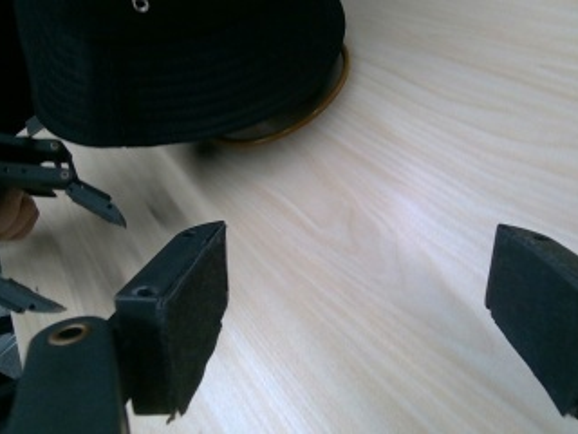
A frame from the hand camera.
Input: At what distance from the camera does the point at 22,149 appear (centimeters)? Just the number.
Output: 27.7
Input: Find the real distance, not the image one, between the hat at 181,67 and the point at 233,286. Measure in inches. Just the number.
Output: 5.8
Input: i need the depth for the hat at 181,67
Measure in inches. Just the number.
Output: 10.0
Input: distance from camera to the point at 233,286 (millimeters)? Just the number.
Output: 277
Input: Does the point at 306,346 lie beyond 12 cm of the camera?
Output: Yes
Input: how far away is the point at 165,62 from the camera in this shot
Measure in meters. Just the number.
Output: 0.251
